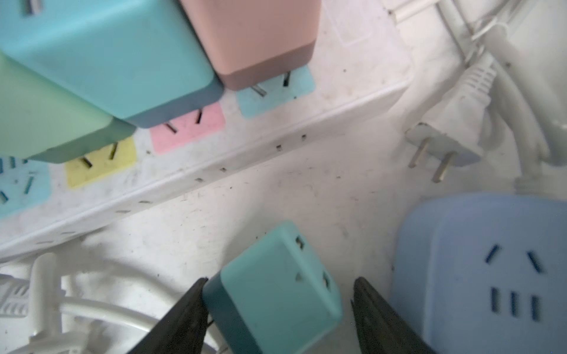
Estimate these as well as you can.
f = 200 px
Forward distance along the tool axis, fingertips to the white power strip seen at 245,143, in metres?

approx. 0.020 metres

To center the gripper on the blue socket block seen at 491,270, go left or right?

right

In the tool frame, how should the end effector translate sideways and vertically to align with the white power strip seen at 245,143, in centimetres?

left 1.4 centimetres and up 6.0 centimetres

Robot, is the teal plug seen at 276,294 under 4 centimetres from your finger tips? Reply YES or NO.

YES

